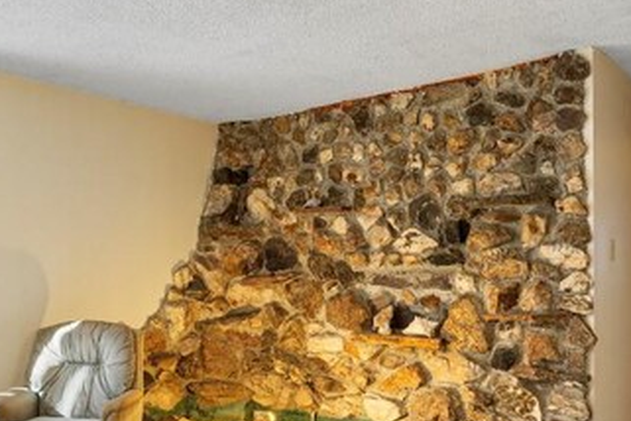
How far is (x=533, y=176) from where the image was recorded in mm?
3858

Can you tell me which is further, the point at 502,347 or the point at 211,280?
the point at 211,280

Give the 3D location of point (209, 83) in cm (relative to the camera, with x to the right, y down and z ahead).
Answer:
(-62, -73, 401)

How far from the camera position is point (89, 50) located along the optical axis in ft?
11.0

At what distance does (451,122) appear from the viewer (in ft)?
13.5

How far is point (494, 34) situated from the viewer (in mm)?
3398

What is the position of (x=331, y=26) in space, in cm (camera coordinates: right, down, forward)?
(5, -80, 317)

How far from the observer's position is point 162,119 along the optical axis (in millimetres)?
4739

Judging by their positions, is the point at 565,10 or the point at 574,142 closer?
the point at 565,10

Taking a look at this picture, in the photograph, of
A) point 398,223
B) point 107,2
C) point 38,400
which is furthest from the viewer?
point 398,223

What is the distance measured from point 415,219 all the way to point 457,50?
1.03m

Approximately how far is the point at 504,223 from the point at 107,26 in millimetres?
2267

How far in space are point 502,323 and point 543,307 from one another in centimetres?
22

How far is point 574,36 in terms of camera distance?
3.51m

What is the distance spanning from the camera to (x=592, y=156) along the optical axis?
3.74 metres

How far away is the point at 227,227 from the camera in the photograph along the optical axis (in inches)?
194

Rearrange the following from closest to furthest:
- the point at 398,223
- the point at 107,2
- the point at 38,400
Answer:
1. the point at 107,2
2. the point at 38,400
3. the point at 398,223

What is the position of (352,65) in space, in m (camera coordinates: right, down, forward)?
(0.18, -0.75, 3.78)

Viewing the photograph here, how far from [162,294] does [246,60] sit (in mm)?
1887

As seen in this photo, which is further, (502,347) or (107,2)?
(502,347)

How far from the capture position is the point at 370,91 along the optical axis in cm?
433

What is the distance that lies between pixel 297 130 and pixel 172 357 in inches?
69.5

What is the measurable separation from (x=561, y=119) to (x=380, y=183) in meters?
1.04
